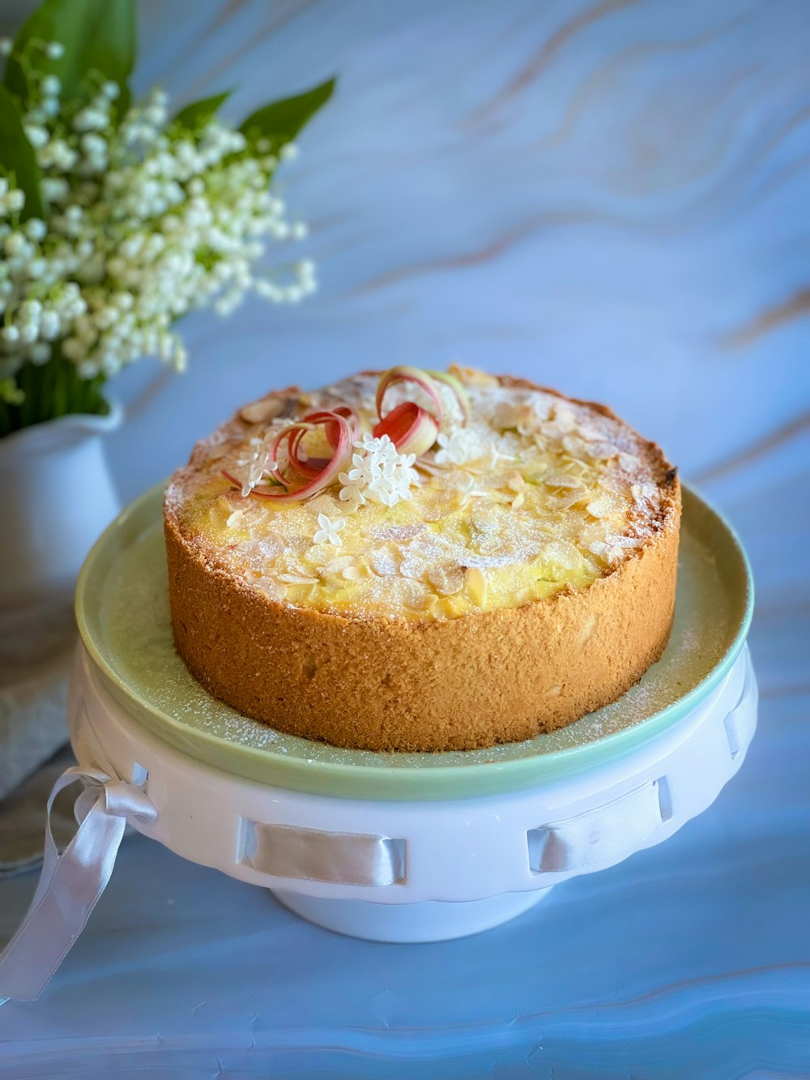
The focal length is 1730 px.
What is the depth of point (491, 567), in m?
0.741
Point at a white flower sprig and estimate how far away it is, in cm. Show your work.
Location: (378, 474)
Opposite edges: (340, 492), (415, 456)
Size in pixels = sqrt((415 - 340)**2 + (492 - 456)**2) = 83 px
Physical size ~ 3.7 cm
Distance = focal length * physical size / size in pixels = 1730 * 3.7 / 83 = 77.1 cm
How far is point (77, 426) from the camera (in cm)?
95.7
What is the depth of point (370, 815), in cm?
70.4
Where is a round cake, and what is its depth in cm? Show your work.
Location: (420, 561)
Opposite edges: (170, 566), (675, 553)
Size in pixels = sqrt((675 - 170)**2 + (566 - 553)**2) = 505 px
Physical size ~ 22.2 cm
Distance = focal length * physical size / size in pixels = 1730 * 22.2 / 505 = 76.1 cm
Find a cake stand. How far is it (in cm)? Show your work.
Location: (410, 801)
Opposite edges: (80, 758), (739, 764)
Size in pixels = sqrt((739 - 80)**2 + (764 - 758)**2) = 659 px
Physical size ~ 27.6 cm
Distance = focal length * physical size / size in pixels = 1730 * 27.6 / 659 = 72.5 cm
